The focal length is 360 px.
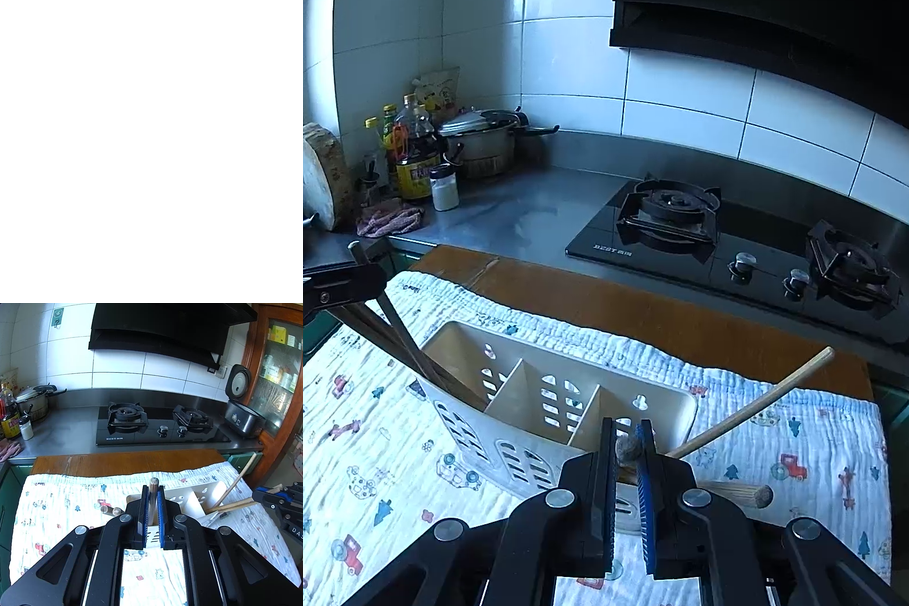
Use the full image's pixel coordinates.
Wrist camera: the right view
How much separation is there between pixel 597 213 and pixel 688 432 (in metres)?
0.633

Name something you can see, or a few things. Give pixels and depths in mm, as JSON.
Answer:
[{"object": "white slotted utensil holder", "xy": [530, 410], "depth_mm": 278}, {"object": "patterned cloth", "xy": [332, 468], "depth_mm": 275}, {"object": "long wooden stick", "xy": [756, 404], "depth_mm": 178}]

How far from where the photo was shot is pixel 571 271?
59.9cm

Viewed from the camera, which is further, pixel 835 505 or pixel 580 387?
pixel 835 505

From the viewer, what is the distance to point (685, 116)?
0.848 meters

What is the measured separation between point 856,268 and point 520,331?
0.669 m

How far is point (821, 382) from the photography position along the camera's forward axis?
416 mm

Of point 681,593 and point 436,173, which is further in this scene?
point 436,173

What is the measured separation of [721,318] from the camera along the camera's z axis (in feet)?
1.686

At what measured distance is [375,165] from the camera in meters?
0.730

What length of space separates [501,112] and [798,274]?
81.2 cm

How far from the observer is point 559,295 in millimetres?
530

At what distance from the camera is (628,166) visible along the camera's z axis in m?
0.959

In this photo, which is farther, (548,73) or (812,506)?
(548,73)

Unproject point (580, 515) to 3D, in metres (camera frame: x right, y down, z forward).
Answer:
(-0.006, 0.049, 0.072)

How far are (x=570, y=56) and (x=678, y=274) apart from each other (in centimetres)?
72.5

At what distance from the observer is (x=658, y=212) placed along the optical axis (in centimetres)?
72.8

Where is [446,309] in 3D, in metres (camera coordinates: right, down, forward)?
(-0.233, 0.005, 0.488)
